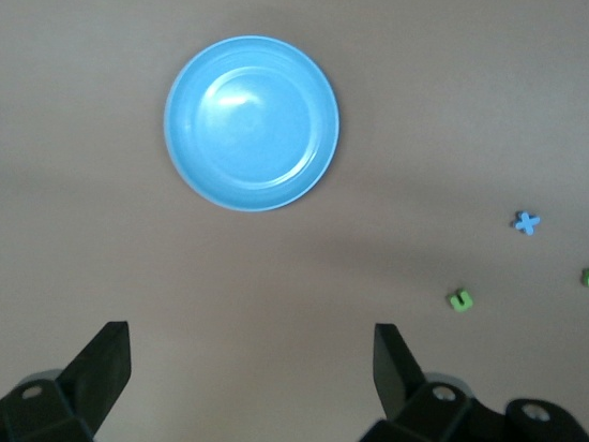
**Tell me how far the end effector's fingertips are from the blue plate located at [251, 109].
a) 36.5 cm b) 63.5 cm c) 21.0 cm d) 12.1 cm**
a) 36.5 cm

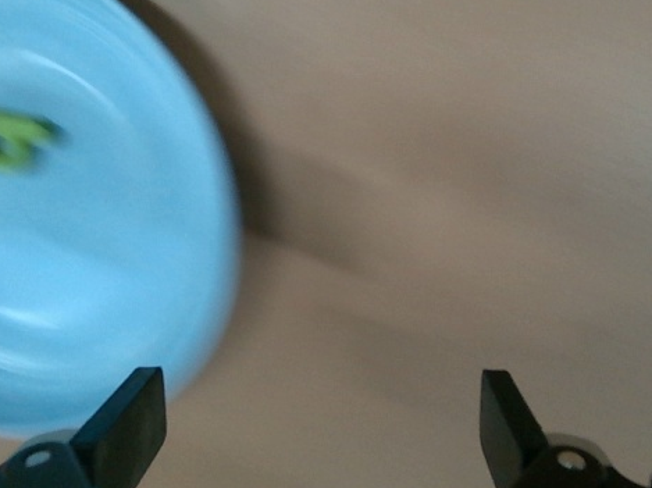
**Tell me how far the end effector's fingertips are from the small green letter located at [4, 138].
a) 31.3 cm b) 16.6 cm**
b) 16.6 cm

